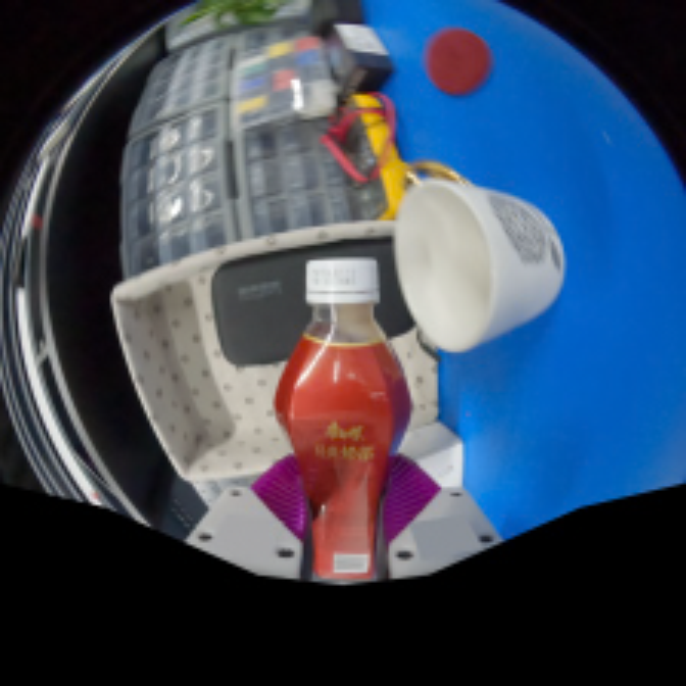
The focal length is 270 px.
Question: When you look at this picture and think about how far things are from the camera, which would you say is nearer, the dark keyboard-like panel seen at (209, 148) or the white cup seen at (479, 264)?
Answer: The white cup.

Question: Q: distance between the dark keyboard-like panel seen at (209, 148) and the white cup seen at (479, 264)?
Answer: 0.375 m.

Question: Let me know the depth of the spot at pixel (154, 356).
Answer: 0.263 m.

Question: Need to know the nearer one: the spot at pixel (512, 264) or the spot at pixel (188, 451).
Answer: The spot at pixel (512, 264).

Question: What's the distance from my viewpoint to the spot at pixel (218, 267)?
Answer: 0.234 m.

Question: The spot at pixel (445, 353) or the spot at pixel (421, 277), which one's closer?
Answer: The spot at pixel (421, 277).

Question: I want to know how far the spot at pixel (512, 264) is from the spot at pixel (191, 365).
Answer: 0.354 m.

